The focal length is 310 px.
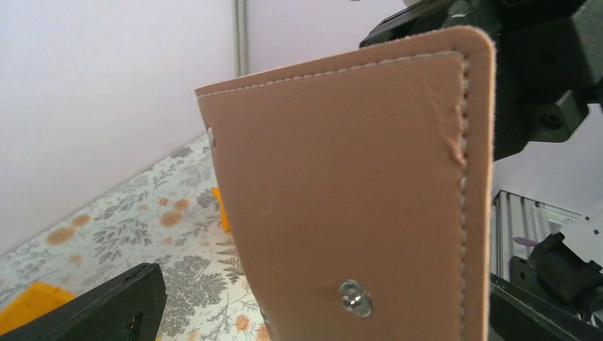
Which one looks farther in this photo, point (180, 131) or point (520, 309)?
point (180, 131)

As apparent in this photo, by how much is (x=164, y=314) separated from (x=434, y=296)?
0.471 m

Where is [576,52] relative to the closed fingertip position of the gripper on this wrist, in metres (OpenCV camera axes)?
(0.088, -0.073, 0.005)

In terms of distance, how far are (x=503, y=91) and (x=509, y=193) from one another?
2.396ft

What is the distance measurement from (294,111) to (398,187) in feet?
0.100

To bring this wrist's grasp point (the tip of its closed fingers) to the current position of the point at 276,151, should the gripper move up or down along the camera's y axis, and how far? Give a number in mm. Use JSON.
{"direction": "up", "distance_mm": 39}

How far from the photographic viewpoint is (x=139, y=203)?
0.606 m

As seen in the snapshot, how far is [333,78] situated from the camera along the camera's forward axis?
0.065m

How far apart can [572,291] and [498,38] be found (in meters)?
0.429

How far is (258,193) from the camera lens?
0.093 metres

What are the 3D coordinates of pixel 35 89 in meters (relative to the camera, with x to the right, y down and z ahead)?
(-0.401, -0.121, 0.457)

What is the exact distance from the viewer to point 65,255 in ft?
1.640

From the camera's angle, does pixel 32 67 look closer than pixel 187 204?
Yes

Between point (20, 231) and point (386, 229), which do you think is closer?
point (386, 229)

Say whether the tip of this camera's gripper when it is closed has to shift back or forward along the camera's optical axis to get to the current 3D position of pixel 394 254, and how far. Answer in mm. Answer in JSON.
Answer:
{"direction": "back", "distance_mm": 27}

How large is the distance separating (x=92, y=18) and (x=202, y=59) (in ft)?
0.866

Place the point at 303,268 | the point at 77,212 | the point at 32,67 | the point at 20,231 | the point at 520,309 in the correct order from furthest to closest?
the point at 77,212 > the point at 20,231 > the point at 32,67 > the point at 303,268 > the point at 520,309

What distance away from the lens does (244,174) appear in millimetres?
95

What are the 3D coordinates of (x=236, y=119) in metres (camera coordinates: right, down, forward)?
(-0.019, -0.015, 0.090)

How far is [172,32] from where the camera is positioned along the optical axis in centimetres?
63.6

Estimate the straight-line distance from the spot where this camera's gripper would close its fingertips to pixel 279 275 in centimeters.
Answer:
1.1

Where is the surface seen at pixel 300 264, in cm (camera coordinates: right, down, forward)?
(-0.1, 2.8, 9.1)

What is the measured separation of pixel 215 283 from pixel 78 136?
1.166 feet

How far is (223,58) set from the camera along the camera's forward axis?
804 mm

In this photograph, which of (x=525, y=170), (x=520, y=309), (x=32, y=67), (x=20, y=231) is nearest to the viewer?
(x=520, y=309)

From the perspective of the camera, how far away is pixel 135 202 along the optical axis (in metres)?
0.610

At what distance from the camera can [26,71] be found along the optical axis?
0.440 m
